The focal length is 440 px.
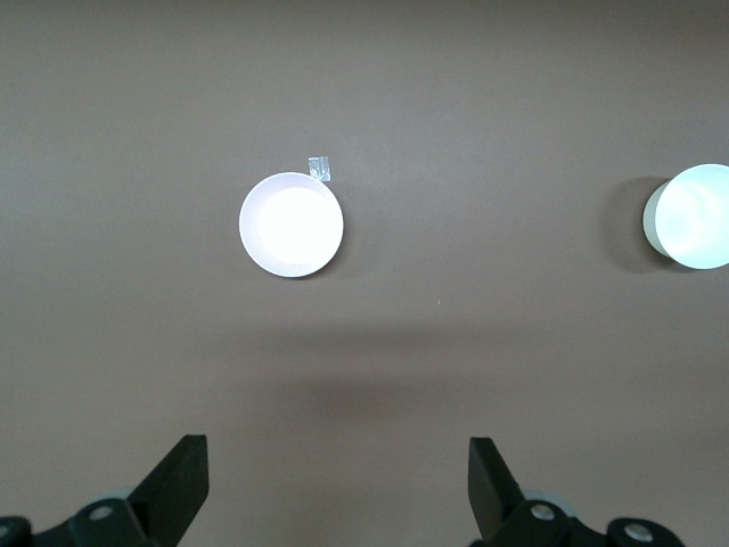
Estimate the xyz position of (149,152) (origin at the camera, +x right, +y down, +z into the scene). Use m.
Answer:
(-0.270, -0.156, 0.543)

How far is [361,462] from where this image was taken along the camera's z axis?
573mm

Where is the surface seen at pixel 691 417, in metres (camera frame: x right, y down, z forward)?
(0.414, 0.178, 0.559)

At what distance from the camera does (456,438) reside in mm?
567

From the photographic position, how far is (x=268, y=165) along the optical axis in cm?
54.3

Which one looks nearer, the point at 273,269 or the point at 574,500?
the point at 273,269

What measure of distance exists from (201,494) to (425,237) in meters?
0.438

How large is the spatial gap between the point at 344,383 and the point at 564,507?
0.330 m

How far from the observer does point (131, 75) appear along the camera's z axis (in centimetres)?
53.5

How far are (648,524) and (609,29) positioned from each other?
590 millimetres

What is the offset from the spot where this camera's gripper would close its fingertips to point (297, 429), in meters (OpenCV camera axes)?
(-0.081, 0.133, 0.407)

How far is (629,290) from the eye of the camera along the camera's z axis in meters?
0.545

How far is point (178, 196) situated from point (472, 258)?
37.3 centimetres

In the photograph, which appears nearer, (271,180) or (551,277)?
(271,180)

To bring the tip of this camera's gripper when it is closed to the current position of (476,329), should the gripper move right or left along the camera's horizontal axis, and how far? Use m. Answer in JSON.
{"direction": "right", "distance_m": 0.147}

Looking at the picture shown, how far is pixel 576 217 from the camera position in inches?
21.20

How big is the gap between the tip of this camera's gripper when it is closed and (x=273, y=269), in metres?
0.377

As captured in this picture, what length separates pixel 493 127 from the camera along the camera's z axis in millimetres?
531

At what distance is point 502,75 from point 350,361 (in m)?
0.396

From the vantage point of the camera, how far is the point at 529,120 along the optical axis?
52.9 centimetres

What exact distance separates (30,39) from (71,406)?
0.460 meters

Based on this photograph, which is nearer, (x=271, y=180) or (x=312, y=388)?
(x=271, y=180)

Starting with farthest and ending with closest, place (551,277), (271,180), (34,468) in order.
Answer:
(34,468)
(551,277)
(271,180)

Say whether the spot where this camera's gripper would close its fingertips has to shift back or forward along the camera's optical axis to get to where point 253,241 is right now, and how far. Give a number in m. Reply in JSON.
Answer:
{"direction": "forward", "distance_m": 0.365}

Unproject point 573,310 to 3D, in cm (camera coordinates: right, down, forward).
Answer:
(25.7, 4.0, 54.9)

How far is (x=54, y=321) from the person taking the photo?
565 mm

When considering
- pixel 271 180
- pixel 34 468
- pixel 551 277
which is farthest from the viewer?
pixel 34 468
